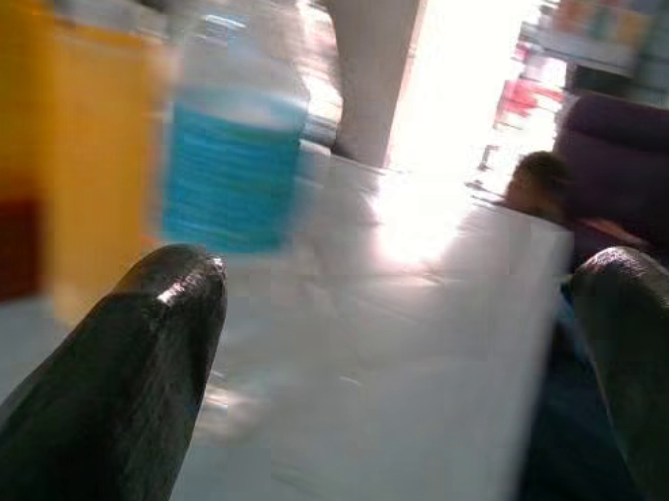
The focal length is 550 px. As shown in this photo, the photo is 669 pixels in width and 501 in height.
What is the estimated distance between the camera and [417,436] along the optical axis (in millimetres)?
271

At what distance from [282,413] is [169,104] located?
0.488ft

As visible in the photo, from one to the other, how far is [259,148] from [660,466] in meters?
0.188

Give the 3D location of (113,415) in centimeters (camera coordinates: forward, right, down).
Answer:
(6.1, -2.4, 1.8)

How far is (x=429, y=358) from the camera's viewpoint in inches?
13.68

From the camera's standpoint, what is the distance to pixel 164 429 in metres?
0.073

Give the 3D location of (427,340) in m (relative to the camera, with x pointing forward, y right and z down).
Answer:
(0.368, 0.062, 0.060)

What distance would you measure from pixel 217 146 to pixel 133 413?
17.4 centimetres

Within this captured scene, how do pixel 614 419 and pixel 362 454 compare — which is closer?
pixel 614 419

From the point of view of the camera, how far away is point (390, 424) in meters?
0.275

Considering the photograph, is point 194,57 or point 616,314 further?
point 194,57

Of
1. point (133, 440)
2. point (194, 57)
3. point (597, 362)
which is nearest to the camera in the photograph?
point (133, 440)

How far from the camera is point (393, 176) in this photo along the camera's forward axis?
2.627ft

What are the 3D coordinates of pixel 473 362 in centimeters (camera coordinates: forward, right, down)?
(35.8, 9.1, 7.3)

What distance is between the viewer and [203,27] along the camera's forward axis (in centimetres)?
21.4

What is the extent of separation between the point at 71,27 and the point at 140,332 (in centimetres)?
22.3

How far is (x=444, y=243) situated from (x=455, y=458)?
0.338 metres

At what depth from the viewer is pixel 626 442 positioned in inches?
3.21

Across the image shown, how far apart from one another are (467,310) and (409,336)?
8.6cm

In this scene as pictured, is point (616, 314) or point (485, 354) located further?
point (485, 354)

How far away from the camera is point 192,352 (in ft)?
0.269

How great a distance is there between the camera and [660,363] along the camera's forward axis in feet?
0.241

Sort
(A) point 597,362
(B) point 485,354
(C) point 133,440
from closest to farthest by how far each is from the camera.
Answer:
(C) point 133,440
(A) point 597,362
(B) point 485,354
